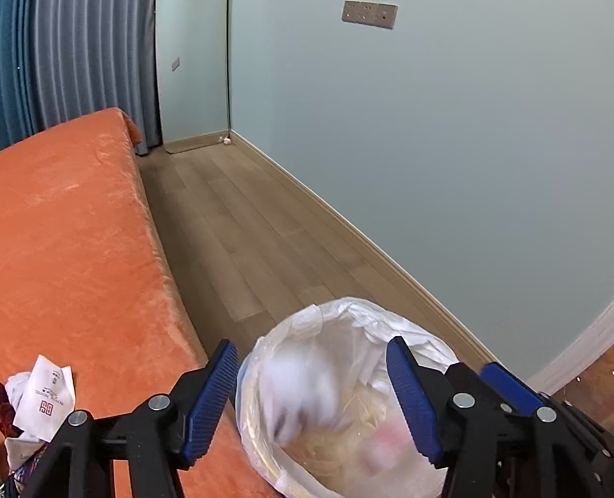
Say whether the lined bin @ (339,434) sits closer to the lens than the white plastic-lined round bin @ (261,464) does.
No

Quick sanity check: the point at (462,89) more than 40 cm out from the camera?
Yes

